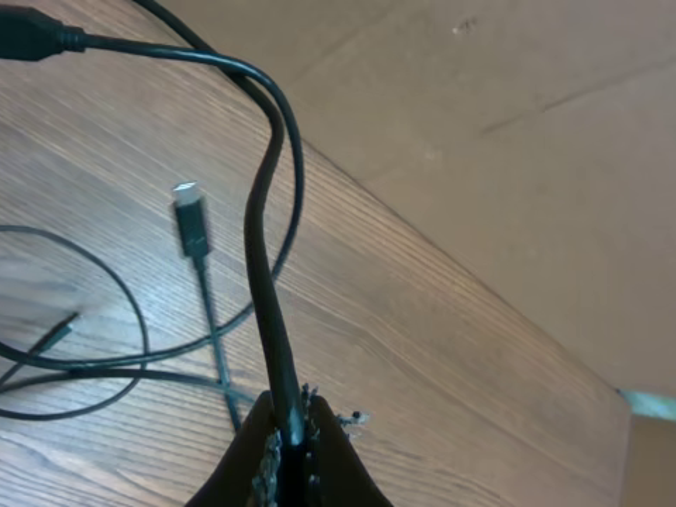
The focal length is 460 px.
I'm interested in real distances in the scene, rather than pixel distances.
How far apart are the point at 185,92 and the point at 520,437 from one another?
0.65m

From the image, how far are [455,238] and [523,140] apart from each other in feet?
0.66

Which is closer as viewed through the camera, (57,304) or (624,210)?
(57,304)

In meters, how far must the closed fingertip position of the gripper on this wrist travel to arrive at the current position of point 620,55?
0.34

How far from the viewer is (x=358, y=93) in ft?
1.41

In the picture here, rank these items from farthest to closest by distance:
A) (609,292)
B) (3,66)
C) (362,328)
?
(609,292) → (362,328) → (3,66)

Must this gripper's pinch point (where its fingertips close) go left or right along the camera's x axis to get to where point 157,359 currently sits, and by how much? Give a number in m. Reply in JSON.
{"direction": "left", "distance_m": 0.154}

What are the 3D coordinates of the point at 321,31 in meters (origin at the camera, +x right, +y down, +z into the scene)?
(-0.014, -0.186, 0.383)

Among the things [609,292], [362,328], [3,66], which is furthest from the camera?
[609,292]

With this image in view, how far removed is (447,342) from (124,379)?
409mm

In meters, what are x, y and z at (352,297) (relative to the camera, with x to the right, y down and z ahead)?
(0.016, 0.052, 0.538)

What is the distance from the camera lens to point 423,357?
596 mm

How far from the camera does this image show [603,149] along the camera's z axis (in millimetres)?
393

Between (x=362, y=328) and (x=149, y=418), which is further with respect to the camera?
(x=362, y=328)

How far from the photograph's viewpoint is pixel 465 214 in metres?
0.54

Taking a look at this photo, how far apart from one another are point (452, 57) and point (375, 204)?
235 mm

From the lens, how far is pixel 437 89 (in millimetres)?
395

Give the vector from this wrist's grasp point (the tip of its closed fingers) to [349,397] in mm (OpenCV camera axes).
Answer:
(22, 130, 427)

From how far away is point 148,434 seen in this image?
388 mm

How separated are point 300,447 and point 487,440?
0.66 m

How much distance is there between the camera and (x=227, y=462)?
6.4 cm

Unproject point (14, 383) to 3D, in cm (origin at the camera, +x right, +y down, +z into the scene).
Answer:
(-25.1, 10.1, 33.3)

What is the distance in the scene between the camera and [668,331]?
613mm

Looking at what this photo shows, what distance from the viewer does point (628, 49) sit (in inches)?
12.41

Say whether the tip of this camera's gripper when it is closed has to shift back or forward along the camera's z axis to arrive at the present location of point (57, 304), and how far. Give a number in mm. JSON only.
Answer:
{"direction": "forward", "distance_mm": 261}

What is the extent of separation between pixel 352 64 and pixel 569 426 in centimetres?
68.6

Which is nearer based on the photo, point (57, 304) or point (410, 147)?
point (57, 304)
